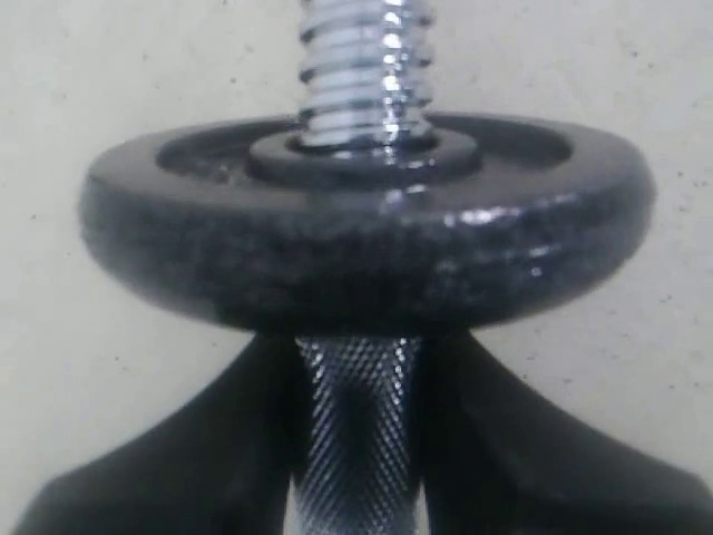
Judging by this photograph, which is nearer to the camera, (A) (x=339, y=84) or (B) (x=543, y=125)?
(A) (x=339, y=84)

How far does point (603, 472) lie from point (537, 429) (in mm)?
11

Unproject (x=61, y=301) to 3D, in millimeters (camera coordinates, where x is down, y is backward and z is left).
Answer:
(18, -174, 92)

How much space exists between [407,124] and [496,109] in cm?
4.7

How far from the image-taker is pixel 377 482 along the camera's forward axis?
94mm

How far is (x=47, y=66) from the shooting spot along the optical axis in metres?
0.166

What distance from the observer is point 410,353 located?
0.303 ft

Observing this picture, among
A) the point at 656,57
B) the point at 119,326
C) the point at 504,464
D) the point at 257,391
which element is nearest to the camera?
the point at 504,464

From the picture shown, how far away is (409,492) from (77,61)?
5.83 inches

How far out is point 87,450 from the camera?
0.178 metres

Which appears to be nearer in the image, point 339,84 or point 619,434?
point 339,84

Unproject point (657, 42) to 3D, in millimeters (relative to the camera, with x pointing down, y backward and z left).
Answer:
(-42, -115, -63)

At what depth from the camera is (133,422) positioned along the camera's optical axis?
0.172 meters

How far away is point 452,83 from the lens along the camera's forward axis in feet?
0.434

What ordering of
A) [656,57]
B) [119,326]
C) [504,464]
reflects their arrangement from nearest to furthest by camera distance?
[504,464] → [656,57] → [119,326]

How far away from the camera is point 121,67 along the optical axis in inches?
6.23

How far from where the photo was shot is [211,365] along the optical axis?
0.161 m

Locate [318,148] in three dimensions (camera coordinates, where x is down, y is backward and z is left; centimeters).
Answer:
(-1.6, -9.3, 0.6)

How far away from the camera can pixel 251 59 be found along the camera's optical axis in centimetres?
14.6

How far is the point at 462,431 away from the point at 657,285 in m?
0.073

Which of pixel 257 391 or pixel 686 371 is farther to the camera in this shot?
pixel 686 371

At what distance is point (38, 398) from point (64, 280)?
0.140 feet

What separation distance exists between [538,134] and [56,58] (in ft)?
0.458
